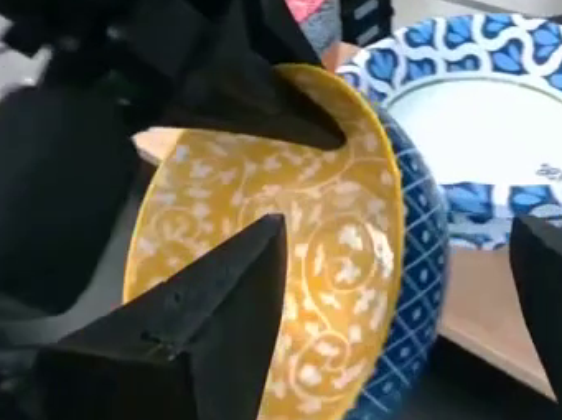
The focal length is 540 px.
1. Sorting the image centre and the blue bowl at <416, 325> by x descending, which comes first, the object or the centre?
the object
2. Going by the picture, should the blue bowl at <416, 325> be shifted left or right to make it more off-centre?
right
